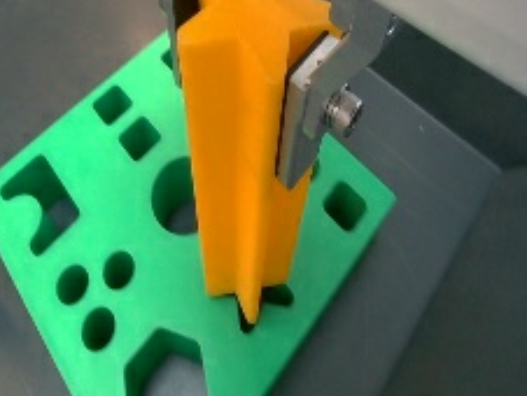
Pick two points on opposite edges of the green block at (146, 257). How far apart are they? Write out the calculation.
Real size: about 24.3 cm
Edges: (8, 163), (291, 356)
Size in pixels = sqrt((291 - 8)^2 + (356 - 163)^2) = 343 px
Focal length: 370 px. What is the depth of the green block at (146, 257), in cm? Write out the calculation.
Distance from the camera = focal length * real size / size in pixels = 370 * 24.3 / 343 = 26.2 cm
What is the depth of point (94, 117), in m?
0.308
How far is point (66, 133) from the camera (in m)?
0.302
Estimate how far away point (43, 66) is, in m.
0.406
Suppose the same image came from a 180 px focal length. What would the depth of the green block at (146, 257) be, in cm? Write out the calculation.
Distance from the camera = focal length * real size / size in pixels = 180 * 24.3 / 343 = 12.8 cm
